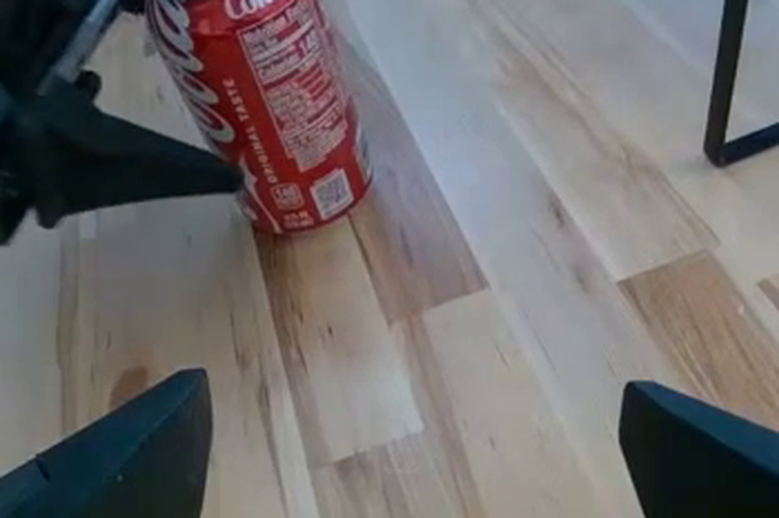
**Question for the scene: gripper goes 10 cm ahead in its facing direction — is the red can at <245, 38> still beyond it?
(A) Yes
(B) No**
A

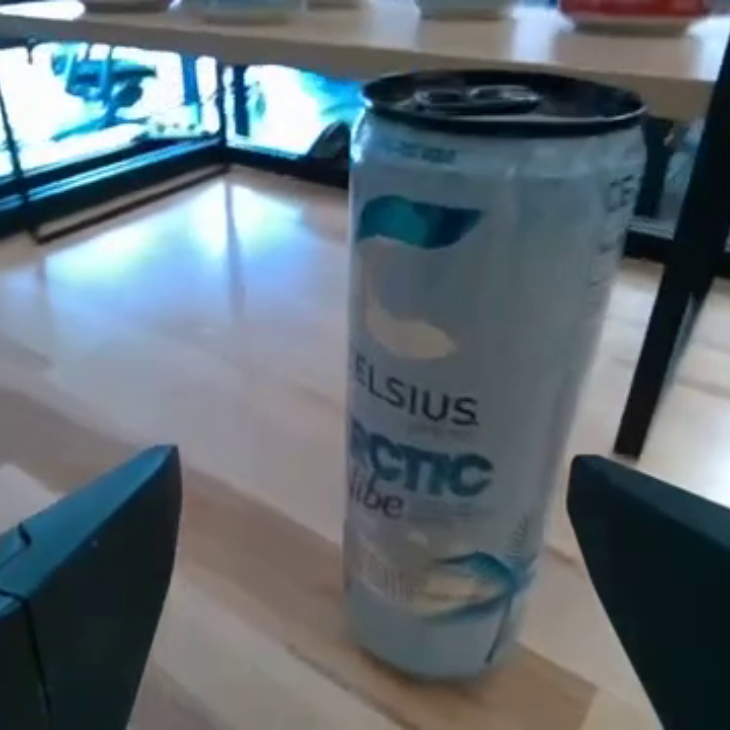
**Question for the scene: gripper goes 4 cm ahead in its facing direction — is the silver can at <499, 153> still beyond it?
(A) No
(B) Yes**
A

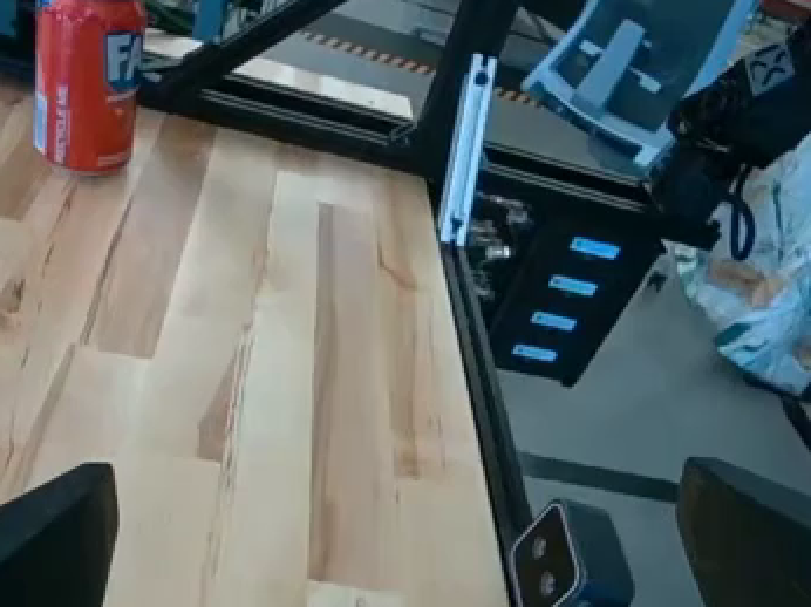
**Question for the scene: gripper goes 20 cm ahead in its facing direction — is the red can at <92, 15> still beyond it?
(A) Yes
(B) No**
A

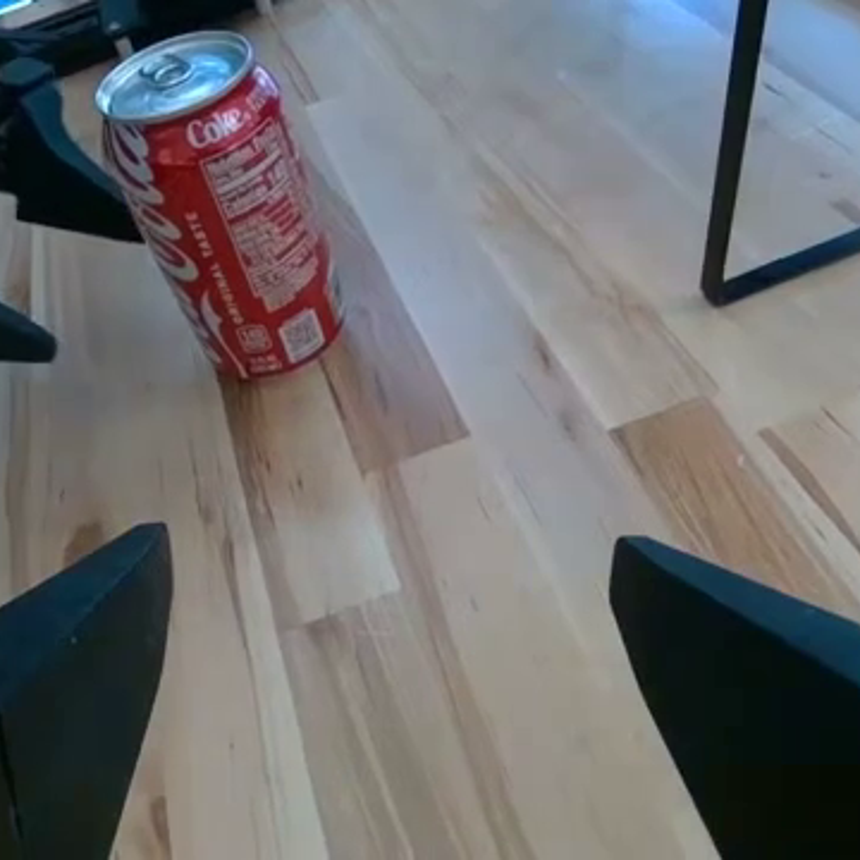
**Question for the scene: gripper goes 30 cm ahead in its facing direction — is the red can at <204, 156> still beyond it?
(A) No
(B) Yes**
A

